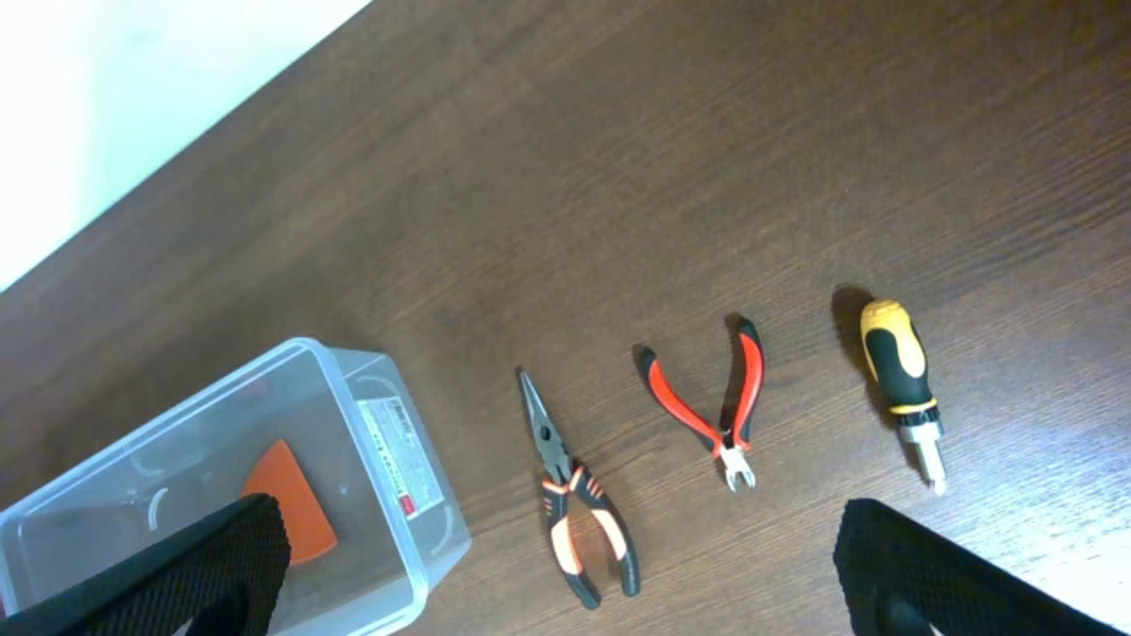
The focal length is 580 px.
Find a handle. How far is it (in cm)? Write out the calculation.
Location: (893, 347)
Edge pixels: (878, 301), (915, 413)
Span in pixels = √((915 − 878)² + (413 − 301)²) = 118 px
Real span ≈ 6.9 cm
Depth = focal length × real span ÷ span in pixels = 580 × 6.9 ÷ 118 = 33.9 cm
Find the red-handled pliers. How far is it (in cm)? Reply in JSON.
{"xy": [728, 440], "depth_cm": 37.1}
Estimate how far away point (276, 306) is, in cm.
47.7
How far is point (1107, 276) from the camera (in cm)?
33.0
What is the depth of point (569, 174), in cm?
41.8
